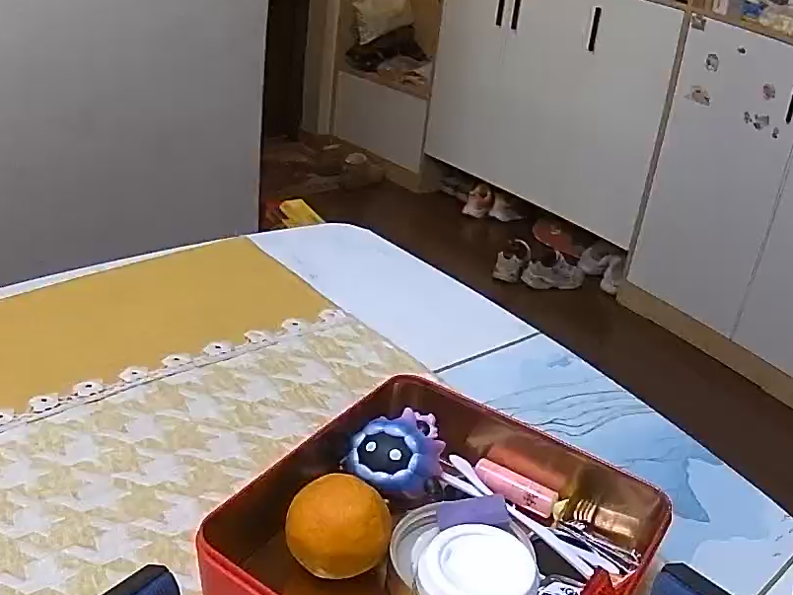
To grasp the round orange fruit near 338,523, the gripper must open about 5cm.
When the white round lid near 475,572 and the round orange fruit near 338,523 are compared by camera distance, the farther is the round orange fruit.
